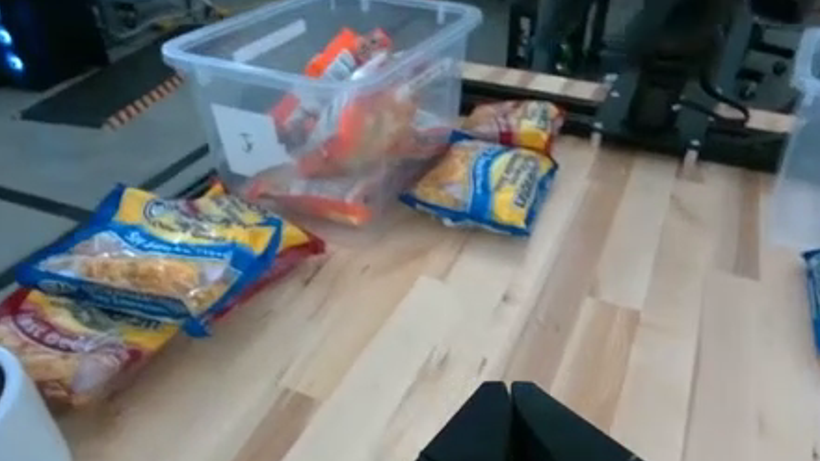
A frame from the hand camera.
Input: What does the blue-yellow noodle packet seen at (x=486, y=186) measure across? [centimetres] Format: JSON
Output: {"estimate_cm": 12.1}
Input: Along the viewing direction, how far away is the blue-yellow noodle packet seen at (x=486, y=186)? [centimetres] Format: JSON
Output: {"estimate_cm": 57.0}
